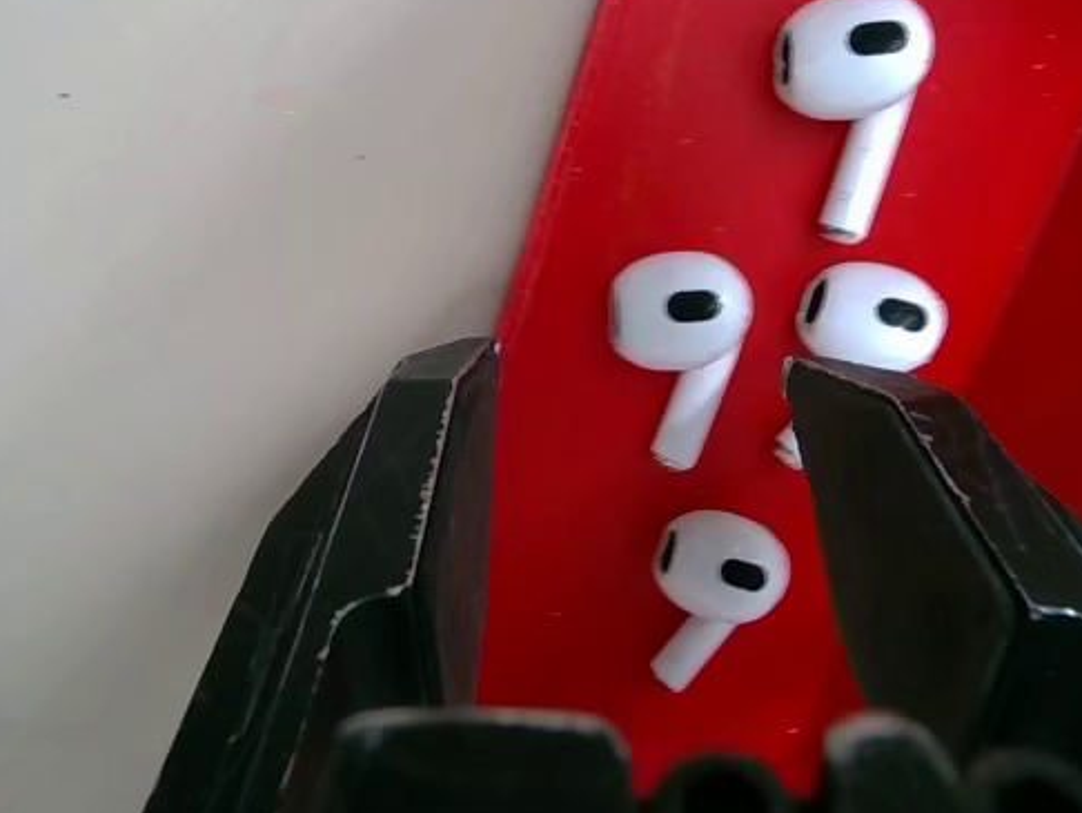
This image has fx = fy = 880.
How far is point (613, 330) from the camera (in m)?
0.110
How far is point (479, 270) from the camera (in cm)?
11.1
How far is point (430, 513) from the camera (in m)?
0.067
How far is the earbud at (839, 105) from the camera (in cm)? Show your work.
Real span ≈ 1.6 cm
Endpoints: (775, 82), (902, 129)
Span in the image = √((902 - 775)² + (129 - 82)²) = 135 px
Distance from the camera = focal length × real span / span in the image = 880 × 1.6 / 135 = 10.4 cm
